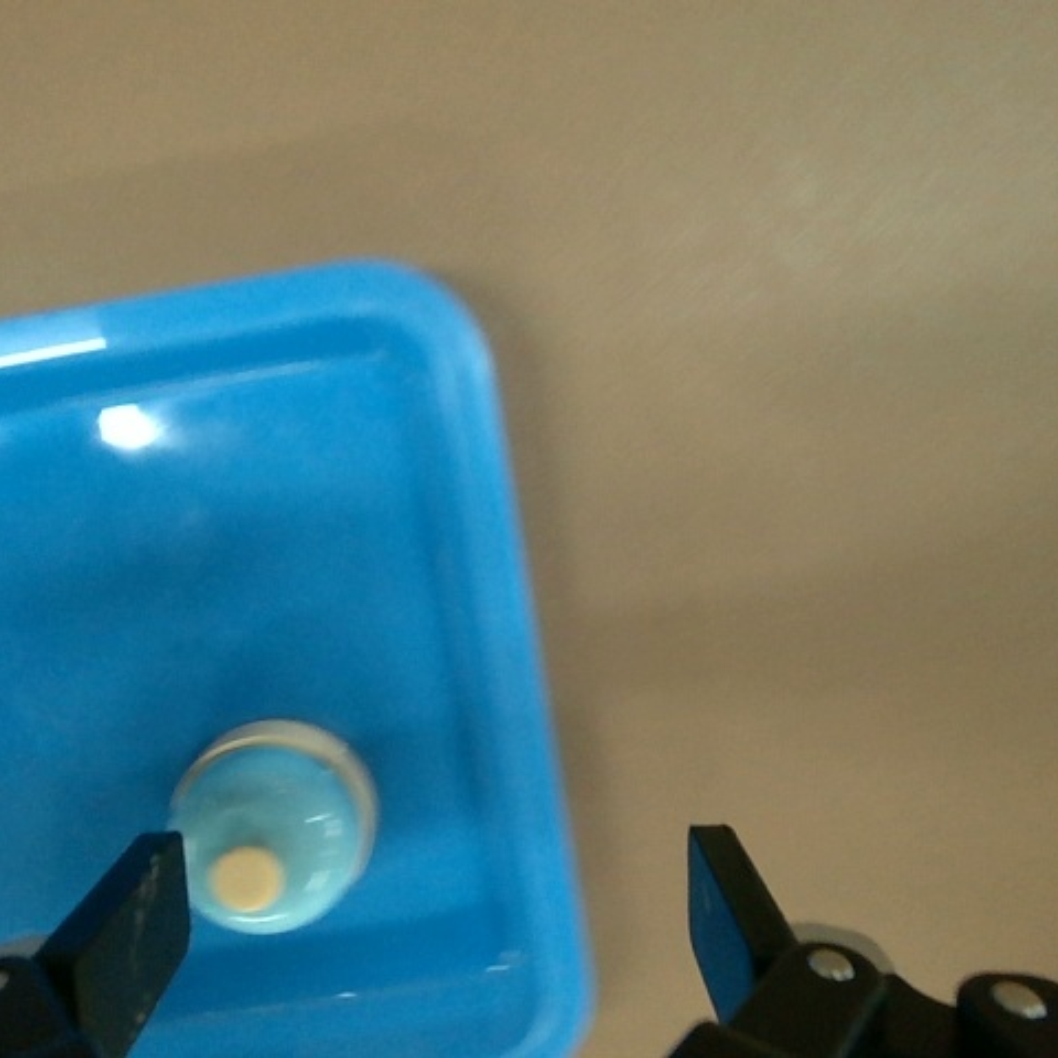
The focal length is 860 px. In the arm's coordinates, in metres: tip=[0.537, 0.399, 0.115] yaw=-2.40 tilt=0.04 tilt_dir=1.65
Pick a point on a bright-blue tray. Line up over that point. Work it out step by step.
Bright-blue tray: at (100, 538)
Going straight down, the gripper lands at: (465, 670)
Gap right in the picture ≈ -0.116 m
Gap up in the picture ≈ 0.042 m
Picture right, in the arm's axes = (cos(yaw), sin(yaw)) = (cos(-2.40), sin(-2.40)) = (-0.737, -0.675)
Picture up, in the arm's axes = (-sin(yaw), cos(yaw)) = (0.675, -0.737)
Move = gap right * picture right + gap up * picture up = -0.116 * (-0.737, -0.675) + 0.042 * (0.675, -0.737) = (0.114, 0.047) m
Goal = tip + move = (0.537, 0.399) + (0.114, 0.047) = (0.651, 0.446) m
Distance to move = sqrt(0.114^2 + 0.047^2) = 0.123 m
Lined up before moving (within 0.02 m)? 0.123 >= 0.02, so no
